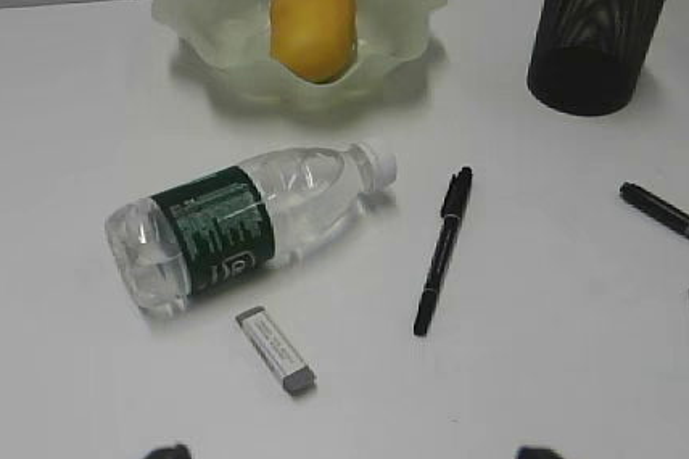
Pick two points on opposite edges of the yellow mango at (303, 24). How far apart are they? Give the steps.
True size ≈ 6.0 cm
Edges: (271, 24), (354, 24)
Apparent size = 354 - 271 = 83 px
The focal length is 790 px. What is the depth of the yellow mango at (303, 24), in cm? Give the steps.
Distance from the camera = focal length · true size / apparent size = 790 · 6.0 / 83 = 57.1 cm
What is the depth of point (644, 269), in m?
0.475
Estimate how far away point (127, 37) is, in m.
0.640
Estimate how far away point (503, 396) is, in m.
0.413
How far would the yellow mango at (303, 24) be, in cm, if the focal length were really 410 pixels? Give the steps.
Distance from the camera = focal length · true size / apparent size = 410 · 6.0 / 83 = 29.6 cm
